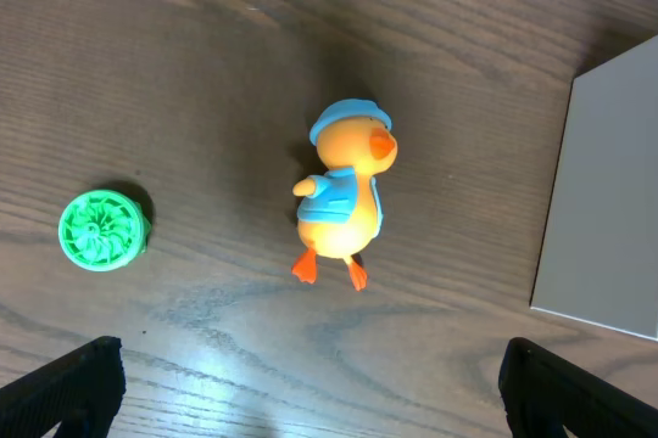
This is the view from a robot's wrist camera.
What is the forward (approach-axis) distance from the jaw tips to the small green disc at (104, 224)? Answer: Something like 6.0 inches.
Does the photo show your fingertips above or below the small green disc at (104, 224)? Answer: The fingertips appear below the small green disc at (104, 224) in the photo.
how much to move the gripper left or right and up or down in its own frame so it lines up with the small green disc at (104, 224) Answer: Go 5.0 inches to the left and 1.6 inches down.
